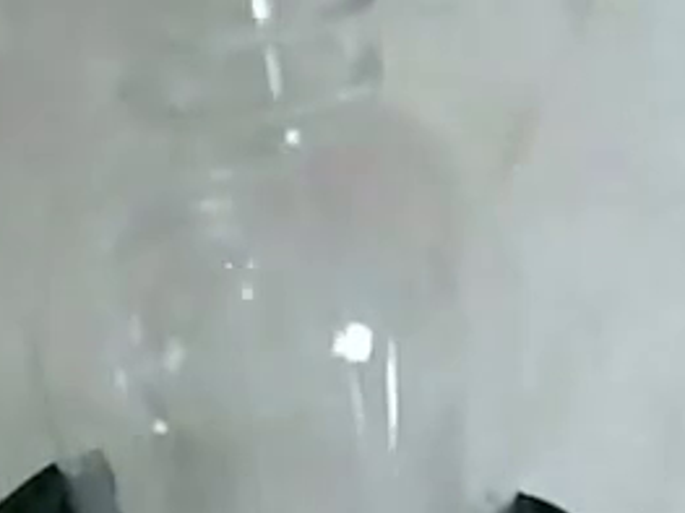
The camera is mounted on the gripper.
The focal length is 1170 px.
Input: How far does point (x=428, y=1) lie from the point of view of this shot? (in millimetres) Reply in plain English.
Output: In this image, the depth of point (x=428, y=1) is roughly 151 millimeters.
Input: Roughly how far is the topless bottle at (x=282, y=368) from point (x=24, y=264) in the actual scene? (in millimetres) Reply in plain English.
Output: Measured in 3D, the distance from the topless bottle at (x=282, y=368) to point (x=24, y=264) is 39 millimeters.
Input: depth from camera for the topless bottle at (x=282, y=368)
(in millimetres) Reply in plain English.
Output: From the lens, the topless bottle at (x=282, y=368) is about 162 millimeters away.
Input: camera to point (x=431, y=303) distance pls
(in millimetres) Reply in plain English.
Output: The z-distance from the camera to point (x=431, y=303) is 163 millimeters.
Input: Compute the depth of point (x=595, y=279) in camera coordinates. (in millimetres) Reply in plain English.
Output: Measured from the camera, point (x=595, y=279) is 163 millimeters away.
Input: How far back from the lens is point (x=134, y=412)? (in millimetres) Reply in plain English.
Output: From the viewpoint of this photo, point (x=134, y=412) is 164 millimeters away.
